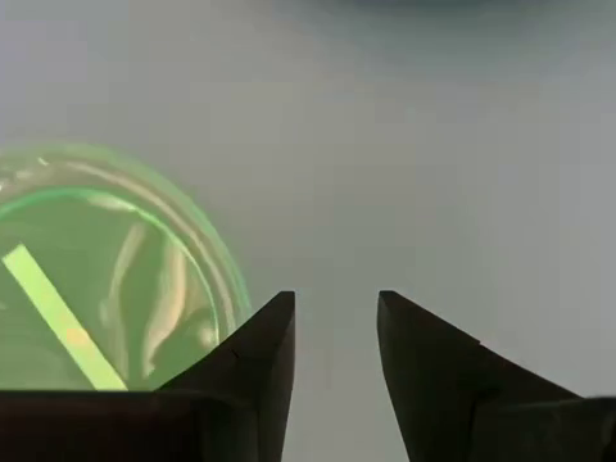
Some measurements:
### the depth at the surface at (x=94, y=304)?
16.9 cm from the camera.

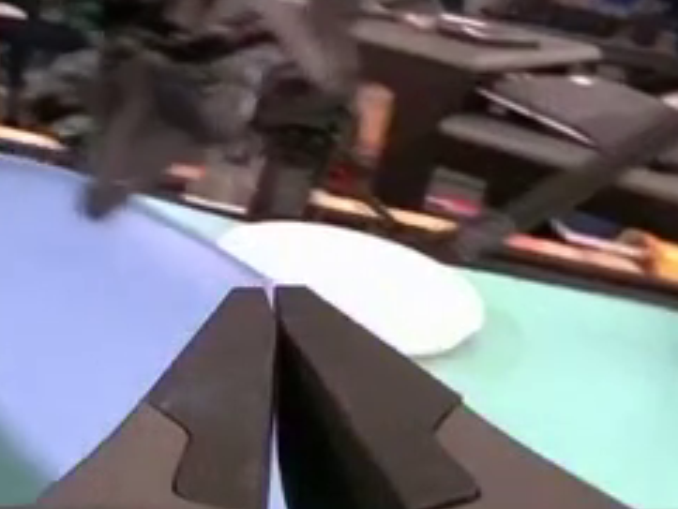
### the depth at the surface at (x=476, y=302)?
70.9 cm from the camera.

